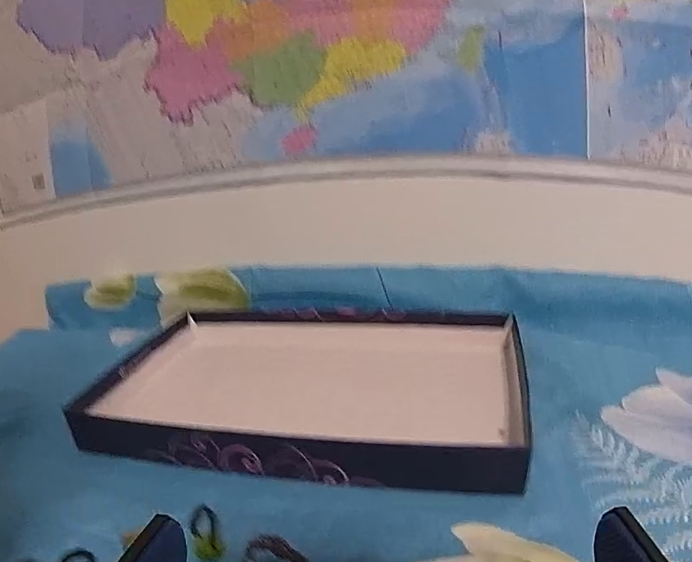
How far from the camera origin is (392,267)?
49.7 cm

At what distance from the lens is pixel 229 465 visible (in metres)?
0.268

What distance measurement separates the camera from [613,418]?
28.3 cm

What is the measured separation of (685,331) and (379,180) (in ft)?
1.093

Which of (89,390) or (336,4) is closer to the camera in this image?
(89,390)

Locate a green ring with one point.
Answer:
(208, 537)

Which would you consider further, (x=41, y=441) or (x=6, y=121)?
(x=6, y=121)

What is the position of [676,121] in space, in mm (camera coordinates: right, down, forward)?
(306, -169, 391)

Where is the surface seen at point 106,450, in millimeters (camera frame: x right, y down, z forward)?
(-162, 104, 294)

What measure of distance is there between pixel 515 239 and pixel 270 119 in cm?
27.2

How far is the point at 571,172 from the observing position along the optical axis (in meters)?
0.435

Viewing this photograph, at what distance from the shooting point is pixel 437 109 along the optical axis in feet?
1.485

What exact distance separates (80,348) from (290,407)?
0.289 metres

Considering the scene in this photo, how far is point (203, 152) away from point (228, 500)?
0.392m

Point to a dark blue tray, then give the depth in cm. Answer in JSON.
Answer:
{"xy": [303, 459], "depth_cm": 25.3}

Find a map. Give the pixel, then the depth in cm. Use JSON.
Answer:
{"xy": [352, 0], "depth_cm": 43.9}

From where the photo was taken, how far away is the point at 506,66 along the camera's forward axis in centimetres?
42.4

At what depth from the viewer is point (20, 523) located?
0.229 meters

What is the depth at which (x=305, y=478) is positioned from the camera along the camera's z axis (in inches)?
10.13

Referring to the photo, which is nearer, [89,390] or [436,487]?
[436,487]
